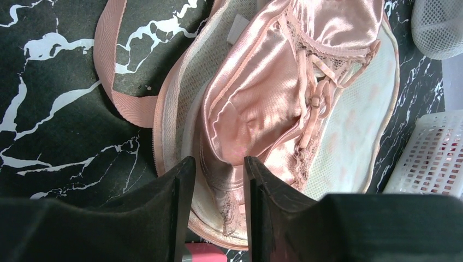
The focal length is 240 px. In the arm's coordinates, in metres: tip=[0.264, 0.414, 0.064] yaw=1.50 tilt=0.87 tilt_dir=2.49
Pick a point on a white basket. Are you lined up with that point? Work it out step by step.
White basket: pixel (426, 174)
Going straight down, the gripper lands at: (218, 160)
Error right in the picture ≈ 0.407 m
Error up in the picture ≈ -0.094 m
Picture right, in the arm's axes = (cos(yaw), sin(yaw)) = (cos(1.50), sin(1.50)) = (0.071, 0.997)
Picture up, in the arm's axes = (-sin(yaw), cos(yaw)) = (-0.997, 0.071)
Move = error right × picture right + error up × picture up = 0.407 × (0.071, 0.997) + (-0.094) × (-0.997, 0.071) = (0.123, 0.399) m
Goal = tip + move = (0.264, 0.414) + (0.123, 0.399) = (0.387, 0.813) m
Distance to move = √(0.123² + 0.399²) = 0.418 m
Lined up (within 0.02 m)? 0.418 ≥ 0.02, so no
